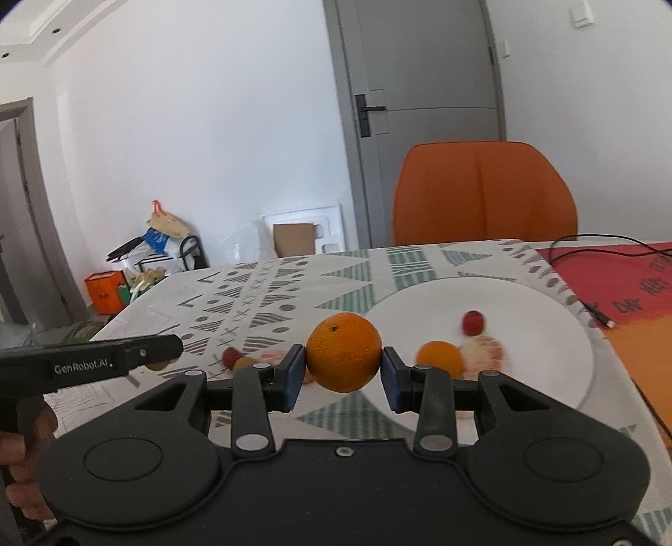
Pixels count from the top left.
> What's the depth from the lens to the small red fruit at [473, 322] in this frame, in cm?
27.3
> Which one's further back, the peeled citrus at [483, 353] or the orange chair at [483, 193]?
orange chair
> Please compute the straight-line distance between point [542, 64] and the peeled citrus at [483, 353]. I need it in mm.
1279
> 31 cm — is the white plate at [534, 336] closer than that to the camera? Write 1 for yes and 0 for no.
1
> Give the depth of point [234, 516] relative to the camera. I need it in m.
0.036
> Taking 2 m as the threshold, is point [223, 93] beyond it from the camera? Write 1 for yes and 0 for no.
0
